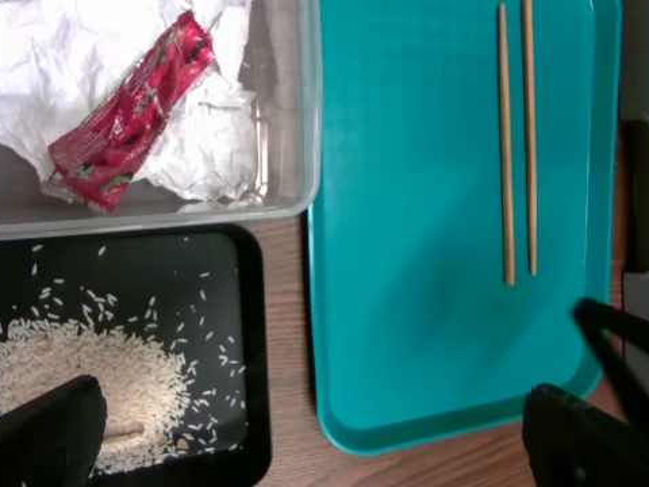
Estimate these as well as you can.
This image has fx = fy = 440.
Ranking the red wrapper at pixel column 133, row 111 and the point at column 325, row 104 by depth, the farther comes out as the point at column 325, row 104.
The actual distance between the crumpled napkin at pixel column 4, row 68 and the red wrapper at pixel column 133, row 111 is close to 81 millimetres.
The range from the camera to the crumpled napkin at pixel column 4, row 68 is 250 millimetres.
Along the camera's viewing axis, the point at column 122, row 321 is 298 millimetres out.
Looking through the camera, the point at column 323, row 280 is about 345 millimetres away.
